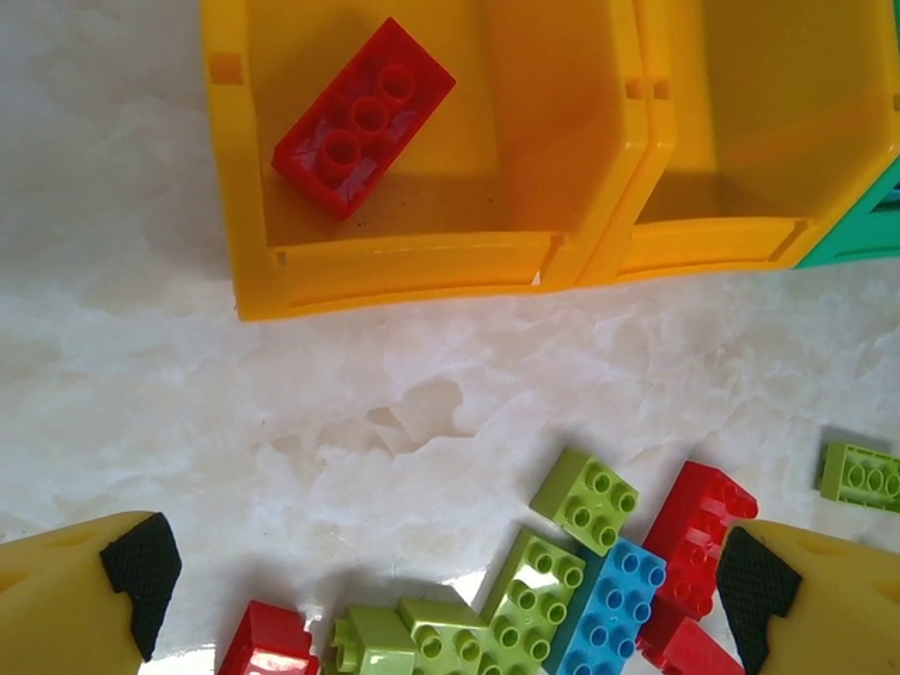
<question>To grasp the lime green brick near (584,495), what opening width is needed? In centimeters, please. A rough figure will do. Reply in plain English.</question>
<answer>In reality, the lime green brick near (584,495) is 4 centimeters wide.</answer>
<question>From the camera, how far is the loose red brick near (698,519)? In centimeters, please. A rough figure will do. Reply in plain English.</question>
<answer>Seen from the camera, the loose red brick near (698,519) lies at a depth of 25 centimeters.</answer>
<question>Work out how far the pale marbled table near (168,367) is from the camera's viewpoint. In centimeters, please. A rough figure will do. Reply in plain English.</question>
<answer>From the lens, the pale marbled table near (168,367) is about 19 centimeters away.</answer>
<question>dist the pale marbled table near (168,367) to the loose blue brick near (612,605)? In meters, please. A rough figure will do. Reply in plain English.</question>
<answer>The distance of the pale marbled table near (168,367) from the loose blue brick near (612,605) is about 0.20 meters.</answer>
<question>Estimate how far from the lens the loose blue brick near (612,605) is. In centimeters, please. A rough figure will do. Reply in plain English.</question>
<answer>The loose blue brick near (612,605) lies at roughly 23 centimeters from the camera.</answer>
